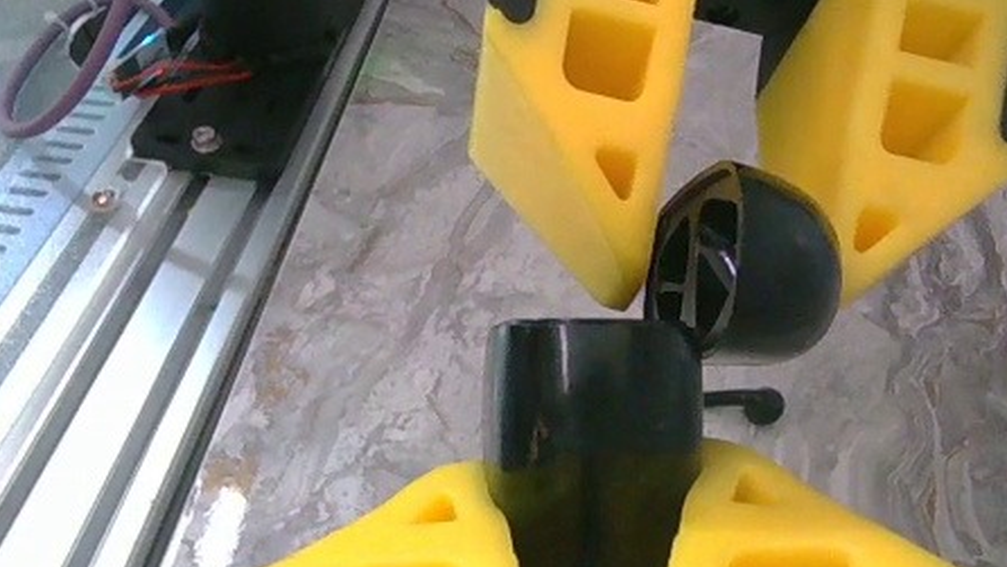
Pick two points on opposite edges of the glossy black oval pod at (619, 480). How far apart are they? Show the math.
Real size ≈ 1.9 cm
Endpoints: (488, 480), (694, 480)
Size in pixels = 694 - 488 = 206 px
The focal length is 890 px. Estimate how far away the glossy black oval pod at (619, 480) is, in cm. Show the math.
Depth = focal length · real size / size in pixels = 890 · 1.9 / 206 = 8.2 cm
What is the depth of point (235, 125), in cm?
41.9
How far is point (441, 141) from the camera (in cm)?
44.2
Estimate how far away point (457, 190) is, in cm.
41.7
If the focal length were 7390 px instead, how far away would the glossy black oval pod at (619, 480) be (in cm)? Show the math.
Depth = focal length · real size / size in pixels = 7390 · 1.9 / 206 = 68.2 cm
